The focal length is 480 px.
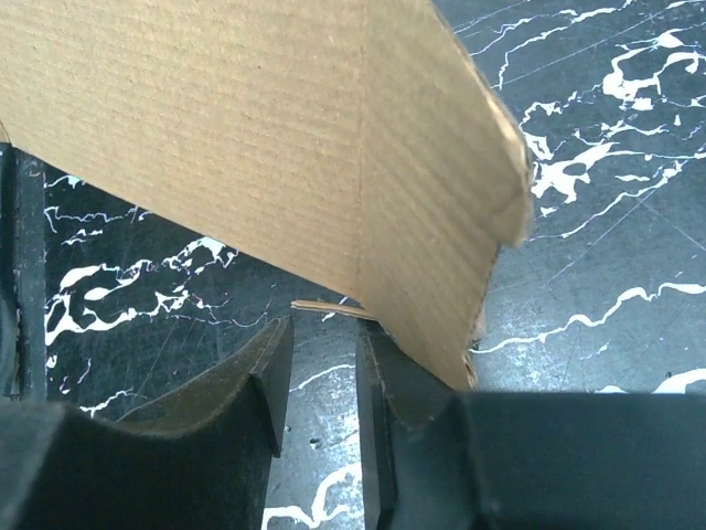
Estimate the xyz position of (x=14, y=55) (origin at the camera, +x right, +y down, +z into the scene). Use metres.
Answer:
(-0.116, -0.071, 0.161)

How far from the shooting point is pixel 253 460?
10.1cm

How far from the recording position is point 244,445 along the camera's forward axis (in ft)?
0.304

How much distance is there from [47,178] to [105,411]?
154 millimetres

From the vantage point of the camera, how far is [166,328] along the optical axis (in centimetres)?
24.0

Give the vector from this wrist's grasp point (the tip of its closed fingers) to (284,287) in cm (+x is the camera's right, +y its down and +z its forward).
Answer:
(-2.3, -0.8, 8.1)

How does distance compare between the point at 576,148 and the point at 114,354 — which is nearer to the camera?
the point at 576,148

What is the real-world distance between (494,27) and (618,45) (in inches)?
2.28

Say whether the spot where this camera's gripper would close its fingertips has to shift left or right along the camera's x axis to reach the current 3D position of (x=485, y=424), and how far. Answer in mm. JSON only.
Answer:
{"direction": "right", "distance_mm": 21}

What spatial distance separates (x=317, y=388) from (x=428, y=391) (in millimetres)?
134

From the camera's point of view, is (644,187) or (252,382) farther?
(644,187)

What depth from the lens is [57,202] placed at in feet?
0.931

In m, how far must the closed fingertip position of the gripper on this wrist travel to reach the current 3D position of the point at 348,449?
0.079

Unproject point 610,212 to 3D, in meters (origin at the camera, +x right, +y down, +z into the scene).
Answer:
(0.108, -0.022, 0.202)

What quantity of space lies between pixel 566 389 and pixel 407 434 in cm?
14.9

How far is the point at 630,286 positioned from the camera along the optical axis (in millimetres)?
192

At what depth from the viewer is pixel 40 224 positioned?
287 millimetres

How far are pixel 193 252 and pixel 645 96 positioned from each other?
226 mm

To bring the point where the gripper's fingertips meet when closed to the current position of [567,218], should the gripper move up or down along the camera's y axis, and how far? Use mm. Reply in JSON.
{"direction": "up", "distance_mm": 39}

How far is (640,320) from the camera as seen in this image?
0.187 meters

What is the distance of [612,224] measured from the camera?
0.657ft

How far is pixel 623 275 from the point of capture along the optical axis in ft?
0.635

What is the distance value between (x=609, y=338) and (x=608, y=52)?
0.133 meters

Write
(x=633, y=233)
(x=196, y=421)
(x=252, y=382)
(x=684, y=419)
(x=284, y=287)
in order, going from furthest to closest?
(x=284, y=287) → (x=633, y=233) → (x=252, y=382) → (x=196, y=421) → (x=684, y=419)

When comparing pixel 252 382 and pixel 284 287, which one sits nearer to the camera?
pixel 252 382

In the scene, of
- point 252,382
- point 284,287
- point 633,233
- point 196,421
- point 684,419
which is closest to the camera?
point 684,419

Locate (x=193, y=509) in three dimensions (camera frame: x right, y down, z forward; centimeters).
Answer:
(-2.1, 3.3, 6.3)
